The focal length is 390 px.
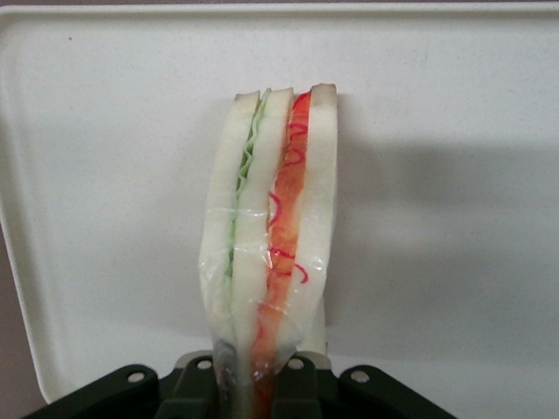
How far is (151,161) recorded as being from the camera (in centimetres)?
21.5

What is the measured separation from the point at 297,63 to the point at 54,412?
0.165 m

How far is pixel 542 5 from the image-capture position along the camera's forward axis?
16.0 centimetres

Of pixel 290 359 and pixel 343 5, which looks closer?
pixel 290 359

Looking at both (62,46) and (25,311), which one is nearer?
(62,46)

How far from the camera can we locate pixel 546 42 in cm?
16.6

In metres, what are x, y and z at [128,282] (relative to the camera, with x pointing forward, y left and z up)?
(0.243, 0.094, -0.046)

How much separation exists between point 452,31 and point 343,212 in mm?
99

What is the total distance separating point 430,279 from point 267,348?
124 mm

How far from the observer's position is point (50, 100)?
0.214m

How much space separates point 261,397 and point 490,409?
0.612 ft

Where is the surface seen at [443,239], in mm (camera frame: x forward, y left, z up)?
(200, -86, -16)

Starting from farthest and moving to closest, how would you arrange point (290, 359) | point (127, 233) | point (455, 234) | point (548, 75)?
point (127, 233), point (455, 234), point (548, 75), point (290, 359)

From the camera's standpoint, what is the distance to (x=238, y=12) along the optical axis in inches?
7.15

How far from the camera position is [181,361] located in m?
0.123

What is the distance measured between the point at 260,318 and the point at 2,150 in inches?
7.69

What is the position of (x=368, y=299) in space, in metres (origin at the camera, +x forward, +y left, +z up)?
(0.217, -0.051, -0.051)

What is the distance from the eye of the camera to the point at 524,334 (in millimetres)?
209

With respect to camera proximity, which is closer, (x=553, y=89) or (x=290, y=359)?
(x=290, y=359)

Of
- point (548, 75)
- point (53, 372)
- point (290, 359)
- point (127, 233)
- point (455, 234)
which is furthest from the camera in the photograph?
point (53, 372)

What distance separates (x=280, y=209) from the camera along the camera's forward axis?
0.141 m

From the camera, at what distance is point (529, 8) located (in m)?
0.161

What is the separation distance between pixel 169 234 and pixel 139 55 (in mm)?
98
